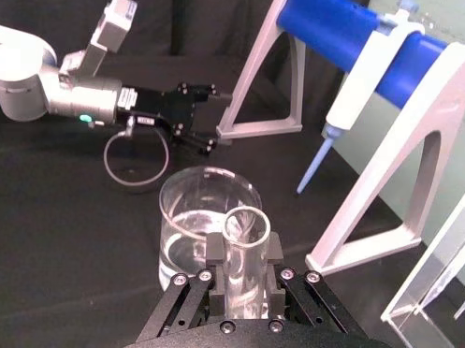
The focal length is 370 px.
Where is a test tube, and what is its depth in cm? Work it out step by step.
Position in the image: (245, 230)
Endpoints: (224, 262), (267, 262)
Size in the image = 267 - 224 = 43 px
Physical size ≈ 1.6 cm
Distance = focal length · physical size / size in the image = 370 · 1.6 / 43 = 13.8 cm
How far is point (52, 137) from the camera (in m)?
0.578
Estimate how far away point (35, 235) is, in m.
0.425
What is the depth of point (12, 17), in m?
0.781
